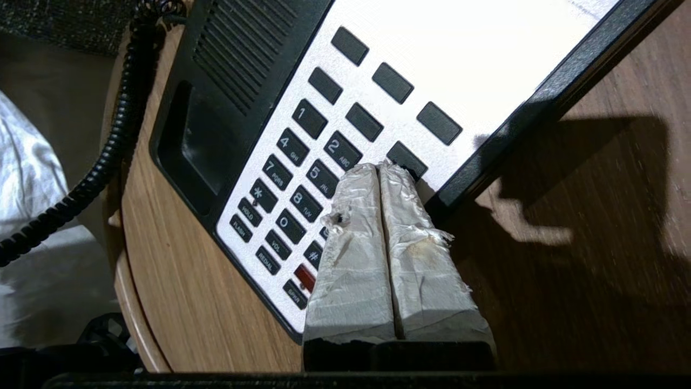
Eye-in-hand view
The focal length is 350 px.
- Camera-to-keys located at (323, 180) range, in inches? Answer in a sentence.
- In this image, the depth of the keys located at (323, 180) is roughly 6.4 inches.
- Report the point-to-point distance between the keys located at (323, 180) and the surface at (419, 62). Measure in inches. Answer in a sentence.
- Taking depth into account, the keys located at (323, 180) and the surface at (419, 62) are 2.6 inches apart.
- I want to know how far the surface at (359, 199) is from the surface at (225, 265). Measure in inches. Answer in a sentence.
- Taking depth into account, the surface at (359, 199) and the surface at (225, 265) are 6.8 inches apart.
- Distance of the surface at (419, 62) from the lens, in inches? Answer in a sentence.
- The camera is separated from the surface at (419, 62) by 5.3 inches.
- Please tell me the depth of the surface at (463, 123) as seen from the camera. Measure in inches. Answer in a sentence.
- Looking through the camera, the surface at (463, 123) is about 5.1 inches away.
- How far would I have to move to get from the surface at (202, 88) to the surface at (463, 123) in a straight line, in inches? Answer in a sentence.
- Measured point to point, the surface at (202, 88) and the surface at (463, 123) are 5.6 inches apart.
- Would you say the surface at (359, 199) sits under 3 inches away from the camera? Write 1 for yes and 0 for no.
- 0
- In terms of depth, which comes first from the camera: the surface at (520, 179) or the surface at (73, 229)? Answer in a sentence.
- Of the two, the surface at (520, 179) and the surface at (73, 229), the one nearest the camera is the surface at (520, 179).
